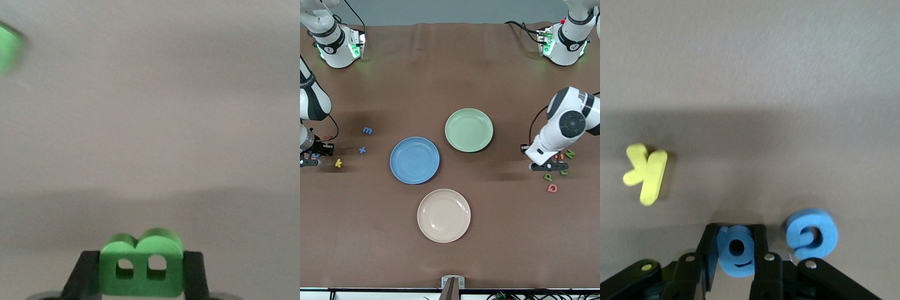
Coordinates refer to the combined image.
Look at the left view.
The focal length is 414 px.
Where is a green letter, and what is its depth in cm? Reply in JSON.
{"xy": [142, 263], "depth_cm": 15.1}
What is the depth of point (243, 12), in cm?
18.9
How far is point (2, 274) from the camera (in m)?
0.227
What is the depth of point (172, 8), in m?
0.189
